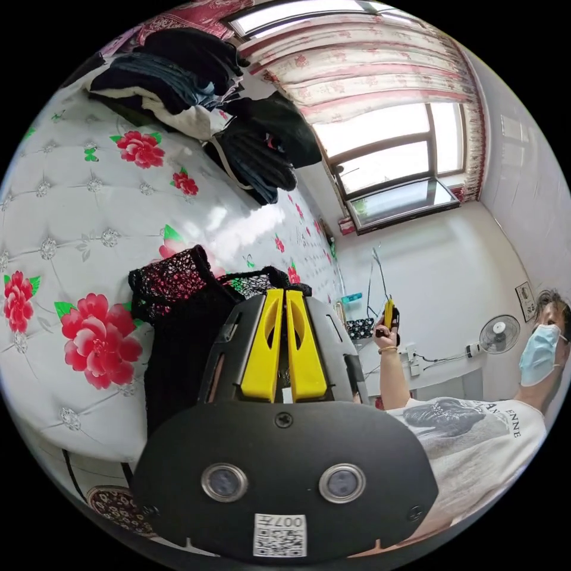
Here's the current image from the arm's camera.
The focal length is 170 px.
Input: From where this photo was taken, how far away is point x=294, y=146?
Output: 40.6 centimetres.
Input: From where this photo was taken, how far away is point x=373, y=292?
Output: 174.3 centimetres.
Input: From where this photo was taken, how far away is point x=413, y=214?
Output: 147.9 centimetres.
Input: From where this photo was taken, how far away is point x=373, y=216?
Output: 188.3 centimetres.
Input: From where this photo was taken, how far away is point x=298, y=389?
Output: 6.1 centimetres.
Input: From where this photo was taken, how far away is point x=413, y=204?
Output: 168.8 centimetres.
